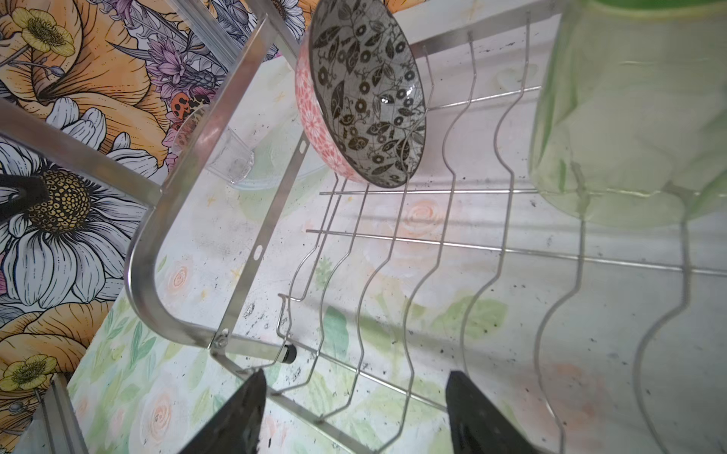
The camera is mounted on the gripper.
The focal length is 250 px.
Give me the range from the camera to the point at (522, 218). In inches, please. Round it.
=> Measured from the camera, the point at (522, 218) is 8 in away.
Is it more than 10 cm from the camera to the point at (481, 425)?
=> No.
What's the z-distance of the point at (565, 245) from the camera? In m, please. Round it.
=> The z-distance from the camera to the point at (565, 245) is 0.17 m.
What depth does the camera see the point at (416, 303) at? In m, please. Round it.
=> The distance from the camera to the point at (416, 303) is 0.21 m.
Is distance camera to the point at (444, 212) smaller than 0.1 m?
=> No.
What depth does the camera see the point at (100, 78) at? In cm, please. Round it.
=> The camera is separated from the point at (100, 78) by 47 cm.
